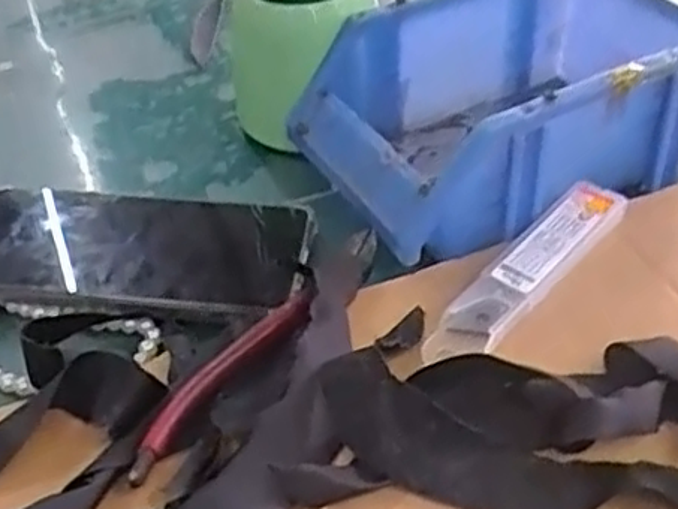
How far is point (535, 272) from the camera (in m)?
0.373
